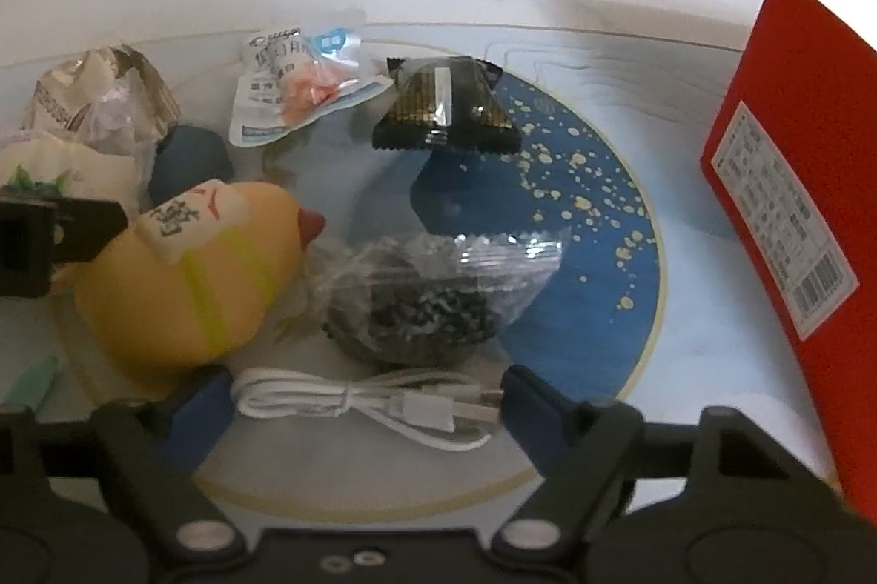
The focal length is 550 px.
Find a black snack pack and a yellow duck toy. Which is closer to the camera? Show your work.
Black snack pack: at (443, 105), depth ≈ 20.6 cm
Yellow duck toy: at (206, 268), depth ≈ 13.8 cm
Compare the depths: 13.8 < 20.6
Answer: yellow duck toy
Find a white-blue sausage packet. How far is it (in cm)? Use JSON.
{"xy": [302, 83], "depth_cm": 24.1}
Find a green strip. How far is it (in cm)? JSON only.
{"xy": [35, 383], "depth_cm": 15.7}
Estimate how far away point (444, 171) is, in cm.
22.6
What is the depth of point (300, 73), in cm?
24.5
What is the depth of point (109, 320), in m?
0.14
